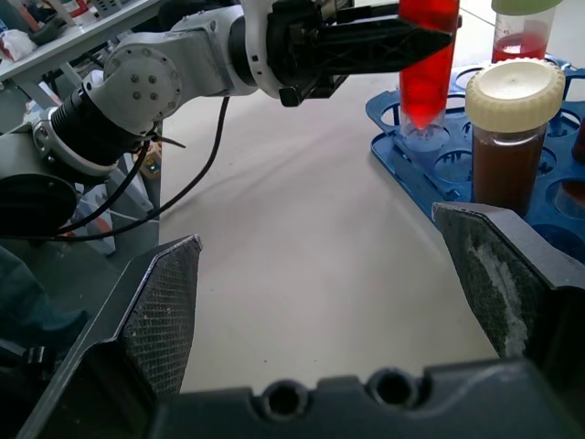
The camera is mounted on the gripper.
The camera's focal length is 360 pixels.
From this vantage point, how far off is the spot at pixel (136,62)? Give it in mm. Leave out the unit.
236
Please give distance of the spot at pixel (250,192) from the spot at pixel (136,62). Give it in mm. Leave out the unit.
140
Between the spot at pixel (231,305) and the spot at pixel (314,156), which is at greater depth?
spot at pixel (314,156)
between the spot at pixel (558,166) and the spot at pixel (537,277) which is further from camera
spot at pixel (558,166)
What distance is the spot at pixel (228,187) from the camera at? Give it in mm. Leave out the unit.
345
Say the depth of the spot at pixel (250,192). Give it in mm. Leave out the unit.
331
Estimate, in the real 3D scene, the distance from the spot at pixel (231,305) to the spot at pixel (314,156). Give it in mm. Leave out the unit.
160
